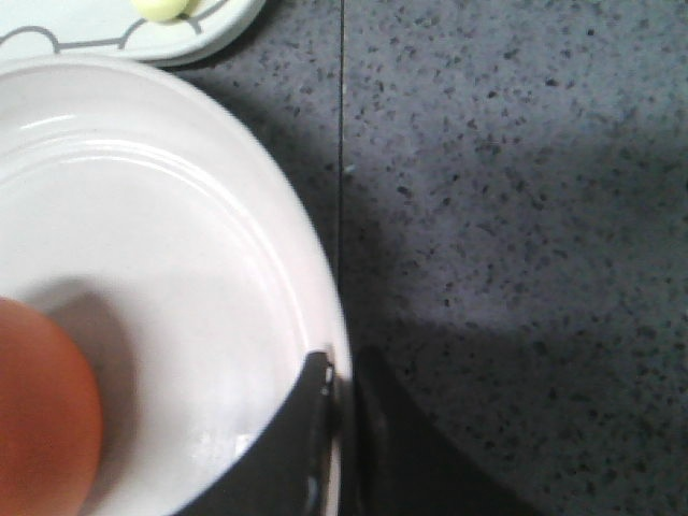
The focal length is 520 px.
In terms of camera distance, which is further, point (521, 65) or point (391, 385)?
point (521, 65)

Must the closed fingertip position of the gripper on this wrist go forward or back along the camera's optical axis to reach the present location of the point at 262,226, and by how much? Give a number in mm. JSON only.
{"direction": "forward", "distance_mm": 18}

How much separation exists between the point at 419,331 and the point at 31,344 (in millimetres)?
94

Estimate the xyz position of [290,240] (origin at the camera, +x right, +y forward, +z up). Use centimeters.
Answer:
(-1.4, 12.9, 0.2)

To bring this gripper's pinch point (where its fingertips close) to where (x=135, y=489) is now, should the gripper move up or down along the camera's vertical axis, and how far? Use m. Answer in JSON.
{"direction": "down", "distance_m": 0.030}

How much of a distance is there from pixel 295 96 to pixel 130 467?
109mm

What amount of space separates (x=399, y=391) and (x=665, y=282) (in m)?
0.07

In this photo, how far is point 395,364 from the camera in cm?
12.9

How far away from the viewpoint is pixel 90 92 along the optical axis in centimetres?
14.0

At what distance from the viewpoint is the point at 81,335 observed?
0.15 metres

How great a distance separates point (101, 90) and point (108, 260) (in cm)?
4.6

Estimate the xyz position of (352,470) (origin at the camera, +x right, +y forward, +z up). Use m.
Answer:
(0.001, 0.105, -0.044)

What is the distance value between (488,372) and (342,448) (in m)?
0.04

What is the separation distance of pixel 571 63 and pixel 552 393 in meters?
0.08

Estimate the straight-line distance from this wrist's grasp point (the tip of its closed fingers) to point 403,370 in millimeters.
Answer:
17

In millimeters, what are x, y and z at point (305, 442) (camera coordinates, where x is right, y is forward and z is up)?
(-6, 78, -29)

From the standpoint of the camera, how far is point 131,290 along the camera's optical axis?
14.6 cm

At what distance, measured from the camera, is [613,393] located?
11.6 centimetres

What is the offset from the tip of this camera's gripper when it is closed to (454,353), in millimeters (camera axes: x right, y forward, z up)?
(25, 9, 6)

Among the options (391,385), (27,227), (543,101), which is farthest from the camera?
(27,227)

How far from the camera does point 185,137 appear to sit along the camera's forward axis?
140 mm

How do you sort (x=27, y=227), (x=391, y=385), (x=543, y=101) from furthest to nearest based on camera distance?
(x=27, y=227)
(x=543, y=101)
(x=391, y=385)

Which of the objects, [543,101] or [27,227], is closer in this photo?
[543,101]

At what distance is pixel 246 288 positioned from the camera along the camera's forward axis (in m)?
0.14

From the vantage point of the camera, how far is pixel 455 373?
125 millimetres

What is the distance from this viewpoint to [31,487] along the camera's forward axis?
11.3 centimetres

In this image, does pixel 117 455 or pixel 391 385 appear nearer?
pixel 391 385
